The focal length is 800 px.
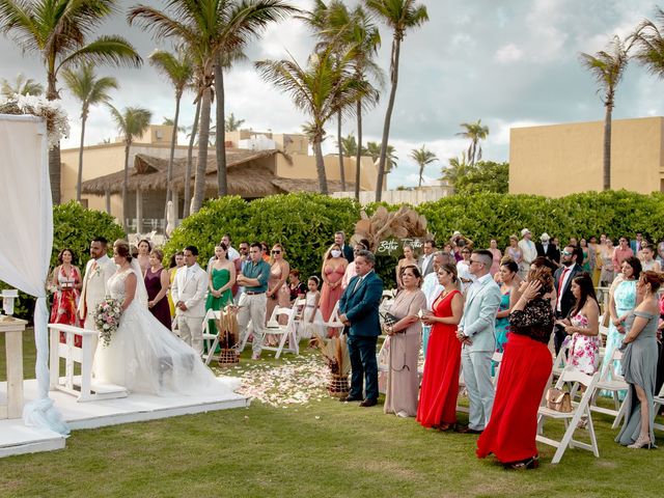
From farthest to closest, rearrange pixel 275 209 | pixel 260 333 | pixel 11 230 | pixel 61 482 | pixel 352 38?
pixel 352 38 > pixel 275 209 > pixel 260 333 > pixel 11 230 > pixel 61 482

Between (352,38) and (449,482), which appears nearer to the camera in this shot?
(449,482)

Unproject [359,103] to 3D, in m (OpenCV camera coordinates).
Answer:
(1.22, -6.45, 35.59)

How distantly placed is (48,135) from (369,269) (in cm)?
384

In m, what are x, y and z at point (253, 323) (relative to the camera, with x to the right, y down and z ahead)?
(-1.27, 1.20, 13.05)

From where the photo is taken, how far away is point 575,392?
29.2 feet

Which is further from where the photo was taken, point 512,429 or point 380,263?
point 380,263

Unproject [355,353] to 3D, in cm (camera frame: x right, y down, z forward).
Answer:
(28, 125, 963)

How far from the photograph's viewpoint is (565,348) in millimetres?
9211

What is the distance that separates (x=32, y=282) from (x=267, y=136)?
52376 millimetres

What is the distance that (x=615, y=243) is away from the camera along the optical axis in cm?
2527

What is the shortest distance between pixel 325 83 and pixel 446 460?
60.5 ft

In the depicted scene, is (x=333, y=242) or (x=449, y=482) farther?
(x=333, y=242)

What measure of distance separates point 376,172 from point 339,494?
49.1 metres

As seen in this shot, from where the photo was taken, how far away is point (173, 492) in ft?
20.7

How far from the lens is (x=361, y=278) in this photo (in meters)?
9.52

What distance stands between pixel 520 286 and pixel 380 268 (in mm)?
9701

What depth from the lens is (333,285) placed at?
1401cm

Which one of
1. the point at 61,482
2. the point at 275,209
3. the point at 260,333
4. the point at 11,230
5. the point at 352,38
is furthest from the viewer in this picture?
the point at 352,38

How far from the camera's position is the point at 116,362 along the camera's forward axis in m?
9.65

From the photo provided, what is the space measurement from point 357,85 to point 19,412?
18.5 metres

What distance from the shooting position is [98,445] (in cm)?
762

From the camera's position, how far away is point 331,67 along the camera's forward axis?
968 inches
